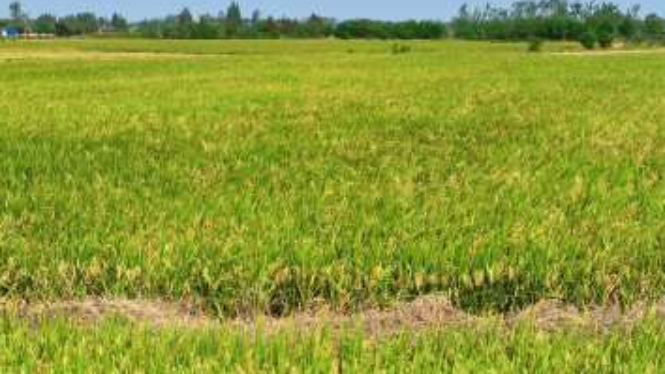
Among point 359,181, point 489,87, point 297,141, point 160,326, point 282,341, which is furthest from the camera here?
point 489,87

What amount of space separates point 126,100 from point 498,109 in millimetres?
10151

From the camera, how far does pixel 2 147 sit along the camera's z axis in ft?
39.5

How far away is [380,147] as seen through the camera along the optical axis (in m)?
13.4

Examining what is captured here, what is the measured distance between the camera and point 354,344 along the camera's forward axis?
414 centimetres

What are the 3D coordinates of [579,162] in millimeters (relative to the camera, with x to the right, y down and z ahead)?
(3425, -339, 11852)

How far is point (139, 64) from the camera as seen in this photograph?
5856cm

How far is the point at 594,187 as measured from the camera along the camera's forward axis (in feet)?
31.2

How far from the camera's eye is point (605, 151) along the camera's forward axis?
13375 mm

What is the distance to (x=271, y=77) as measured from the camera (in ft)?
120

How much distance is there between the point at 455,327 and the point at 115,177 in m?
5.72

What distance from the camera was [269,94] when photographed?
2565cm

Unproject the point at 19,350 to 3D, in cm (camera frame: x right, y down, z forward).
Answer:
(-152, 79, 382)

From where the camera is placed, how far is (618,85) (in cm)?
3582

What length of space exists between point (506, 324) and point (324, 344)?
215 centimetres

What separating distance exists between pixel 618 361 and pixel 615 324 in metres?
1.44

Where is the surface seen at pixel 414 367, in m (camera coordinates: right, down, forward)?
(0.37, 0.83, 3.80)

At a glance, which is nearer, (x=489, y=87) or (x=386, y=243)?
(x=386, y=243)

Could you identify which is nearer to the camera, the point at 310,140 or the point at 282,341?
the point at 282,341

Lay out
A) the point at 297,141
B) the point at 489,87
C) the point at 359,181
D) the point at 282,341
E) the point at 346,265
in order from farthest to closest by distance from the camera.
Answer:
the point at 489,87 > the point at 297,141 > the point at 359,181 > the point at 346,265 > the point at 282,341

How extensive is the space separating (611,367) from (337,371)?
1302 mm

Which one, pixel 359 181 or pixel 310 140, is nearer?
pixel 359 181

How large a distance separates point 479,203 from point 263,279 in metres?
3.12
